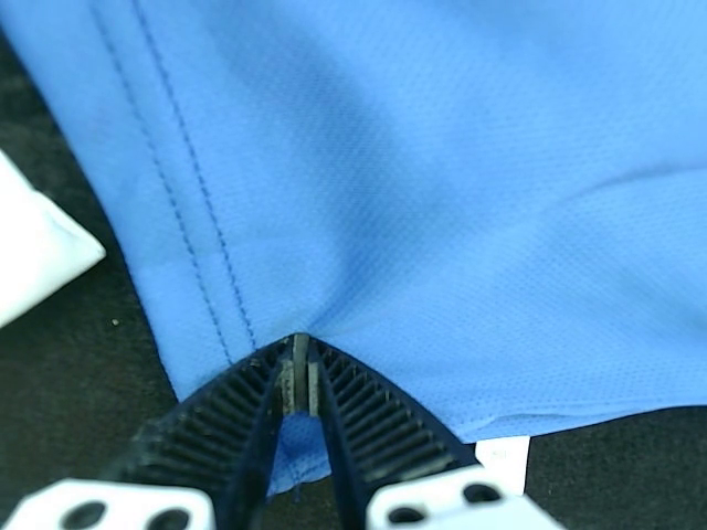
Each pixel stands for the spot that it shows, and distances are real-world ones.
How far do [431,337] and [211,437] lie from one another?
6.3 cm

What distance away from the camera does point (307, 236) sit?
0.120m

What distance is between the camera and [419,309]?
12.8cm

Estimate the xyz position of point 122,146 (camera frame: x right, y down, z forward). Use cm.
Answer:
(-4.9, -2.5, 11.2)

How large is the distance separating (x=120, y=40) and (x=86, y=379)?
0.096m

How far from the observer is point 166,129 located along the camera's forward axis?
0.110 metres

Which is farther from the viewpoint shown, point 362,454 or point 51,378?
point 51,378

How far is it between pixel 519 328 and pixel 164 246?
9.2 cm

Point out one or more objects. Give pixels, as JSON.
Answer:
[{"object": "blue shirt", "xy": [442, 198]}]

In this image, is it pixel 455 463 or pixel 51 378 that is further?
pixel 51 378

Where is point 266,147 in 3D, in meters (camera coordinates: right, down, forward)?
(-0.017, -0.025, 0.114)

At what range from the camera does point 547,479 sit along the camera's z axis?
0.174 m

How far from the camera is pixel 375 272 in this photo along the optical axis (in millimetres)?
121

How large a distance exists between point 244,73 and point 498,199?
6.4cm

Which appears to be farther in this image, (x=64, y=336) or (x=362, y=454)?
(x=64, y=336)

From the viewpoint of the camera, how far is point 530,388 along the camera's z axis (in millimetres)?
138

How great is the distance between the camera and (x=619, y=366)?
5.54 inches

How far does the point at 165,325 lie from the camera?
0.122 metres
